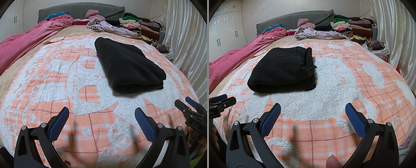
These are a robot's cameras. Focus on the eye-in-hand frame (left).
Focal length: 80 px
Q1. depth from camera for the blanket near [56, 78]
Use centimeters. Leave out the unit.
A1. 20.6

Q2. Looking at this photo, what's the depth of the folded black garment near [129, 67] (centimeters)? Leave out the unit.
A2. 17.9

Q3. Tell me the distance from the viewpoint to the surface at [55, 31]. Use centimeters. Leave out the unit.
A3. 68.6

